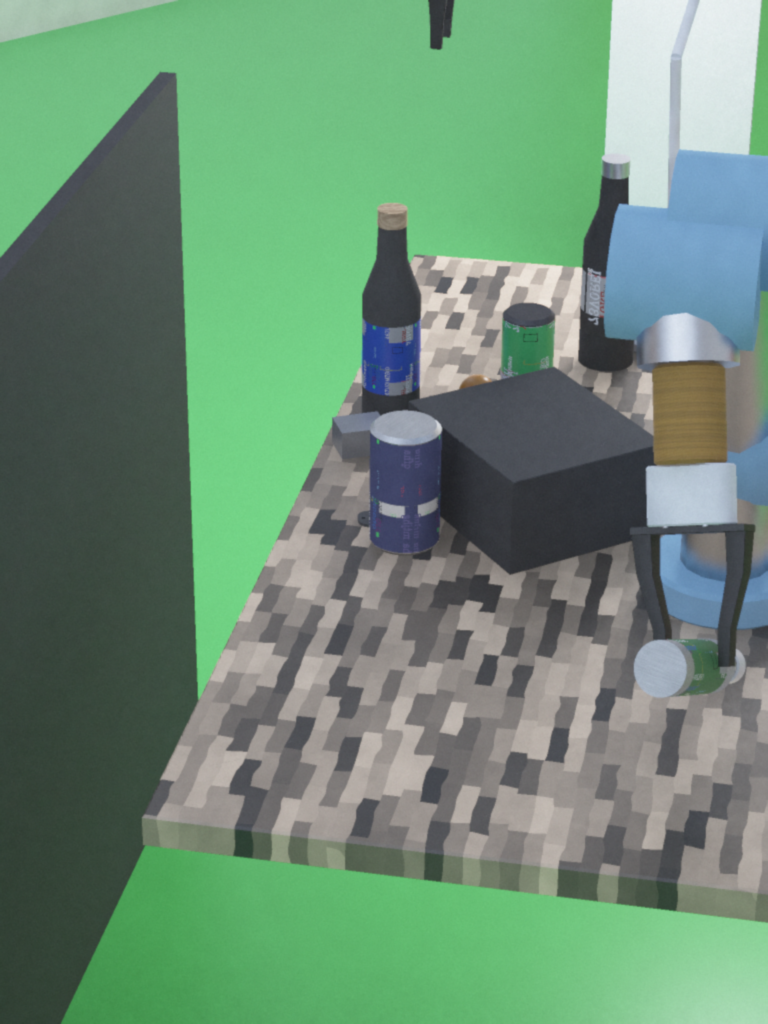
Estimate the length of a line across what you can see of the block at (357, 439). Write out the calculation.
Physical span ≈ 4.4 cm
Edges: (354, 414), (359, 456)
Span in pixels = √((359 − 354)² + (456 − 414)²) = 42 px
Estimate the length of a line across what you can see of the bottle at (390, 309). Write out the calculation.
Physical span ≈ 5.8 cm
Edges: (362, 309), (420, 309)
Span in pixels = 420 − 362 = 58 px
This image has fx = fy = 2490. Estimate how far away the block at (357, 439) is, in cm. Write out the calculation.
Distance from the camera = focal length × physical span / span in pixels = 2490 × 4.4 / 42 = 260.9 cm
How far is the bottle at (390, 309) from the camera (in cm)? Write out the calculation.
Distance from the camera = focal length × physical span / span in pixels = 2490 × 5.8 / 58 = 249.0 cm
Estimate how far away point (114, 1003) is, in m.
2.87
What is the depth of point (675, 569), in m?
2.23
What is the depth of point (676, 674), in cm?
189.8
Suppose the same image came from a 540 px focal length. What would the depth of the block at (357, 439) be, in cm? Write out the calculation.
Distance from the camera = focal length × physical span / span in pixels = 540 × 4.4 / 42 = 56.6 cm
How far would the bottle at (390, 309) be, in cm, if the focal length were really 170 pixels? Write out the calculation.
Distance from the camera = focal length × physical span / span in pixels = 170 × 5.8 / 58 = 17.0 cm
